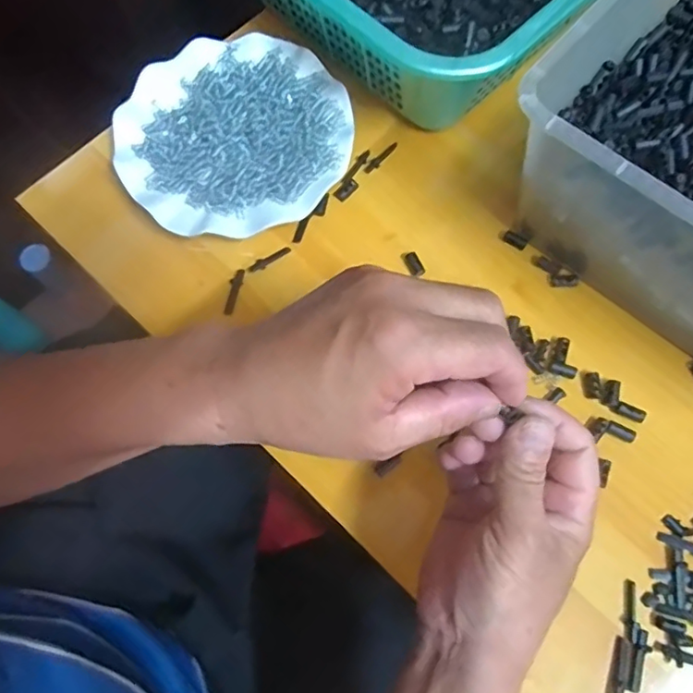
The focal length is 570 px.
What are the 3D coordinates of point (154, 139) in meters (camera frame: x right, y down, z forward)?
(-0.151, -0.163, 0.454)

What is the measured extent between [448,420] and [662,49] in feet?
1.14

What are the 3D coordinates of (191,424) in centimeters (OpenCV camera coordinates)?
(-6.7, 3.4, 24.9)

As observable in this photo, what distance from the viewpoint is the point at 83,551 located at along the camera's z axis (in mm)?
430

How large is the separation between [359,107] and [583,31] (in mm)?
200

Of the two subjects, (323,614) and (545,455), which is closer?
(545,455)

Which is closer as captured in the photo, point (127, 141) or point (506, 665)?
point (506, 665)

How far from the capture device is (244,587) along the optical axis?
44.6cm

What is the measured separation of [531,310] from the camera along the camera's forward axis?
0.42 m

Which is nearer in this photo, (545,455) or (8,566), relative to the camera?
(545,455)

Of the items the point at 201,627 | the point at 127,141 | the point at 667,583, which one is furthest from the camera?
the point at 127,141

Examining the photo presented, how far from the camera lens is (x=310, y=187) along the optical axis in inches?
17.16

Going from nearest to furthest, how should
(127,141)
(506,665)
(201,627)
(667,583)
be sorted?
(506,665), (667,583), (201,627), (127,141)

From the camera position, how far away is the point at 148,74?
0.47 meters

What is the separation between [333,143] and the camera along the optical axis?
0.45 metres

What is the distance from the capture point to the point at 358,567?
1.501 ft

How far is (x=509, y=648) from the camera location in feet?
0.83

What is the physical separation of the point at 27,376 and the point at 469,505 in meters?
0.24

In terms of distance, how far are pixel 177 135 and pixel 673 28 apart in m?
0.39

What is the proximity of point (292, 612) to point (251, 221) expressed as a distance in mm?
308

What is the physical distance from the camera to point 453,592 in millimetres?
267

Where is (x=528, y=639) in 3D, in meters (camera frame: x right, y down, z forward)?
(0.081, 0.131, 0.254)

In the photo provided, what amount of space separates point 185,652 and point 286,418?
0.929ft
